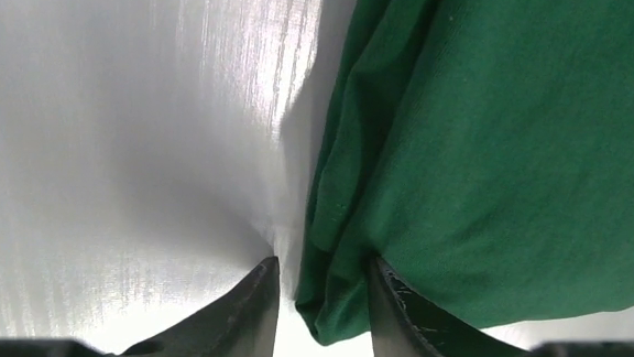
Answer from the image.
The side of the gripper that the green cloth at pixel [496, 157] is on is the right.
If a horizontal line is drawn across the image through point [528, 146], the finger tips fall below it.
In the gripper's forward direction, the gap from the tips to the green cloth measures 2.3 cm.
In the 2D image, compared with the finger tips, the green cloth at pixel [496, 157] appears higher.
